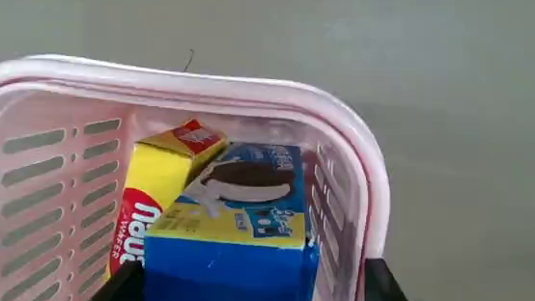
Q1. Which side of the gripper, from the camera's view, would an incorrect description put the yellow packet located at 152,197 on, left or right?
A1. right

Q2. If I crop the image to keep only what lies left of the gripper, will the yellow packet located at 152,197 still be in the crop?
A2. yes

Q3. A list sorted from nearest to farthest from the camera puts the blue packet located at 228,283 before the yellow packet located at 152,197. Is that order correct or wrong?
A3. correct

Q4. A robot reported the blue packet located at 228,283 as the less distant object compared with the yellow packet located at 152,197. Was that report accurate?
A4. yes

